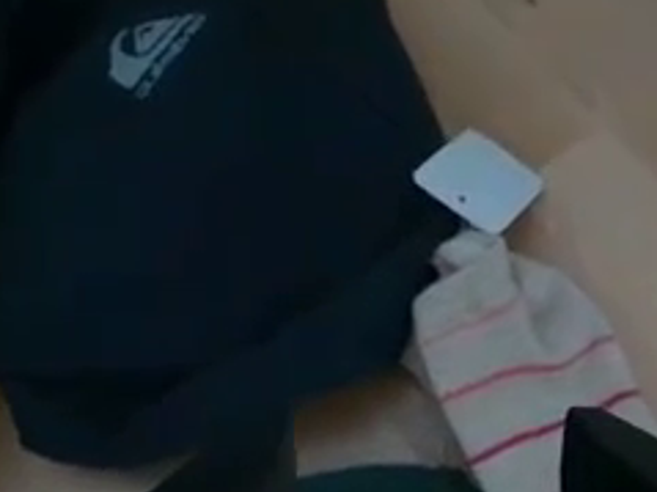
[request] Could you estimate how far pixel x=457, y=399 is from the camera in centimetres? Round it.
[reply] 27 cm
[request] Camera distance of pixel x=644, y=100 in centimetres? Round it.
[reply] 34 cm
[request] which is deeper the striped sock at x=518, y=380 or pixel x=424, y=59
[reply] pixel x=424, y=59
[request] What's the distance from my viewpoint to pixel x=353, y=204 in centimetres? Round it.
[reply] 31 cm
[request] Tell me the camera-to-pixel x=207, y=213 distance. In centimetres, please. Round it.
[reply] 30 cm
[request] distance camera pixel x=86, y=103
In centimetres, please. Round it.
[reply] 32 cm
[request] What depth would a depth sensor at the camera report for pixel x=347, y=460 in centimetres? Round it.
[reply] 30 cm
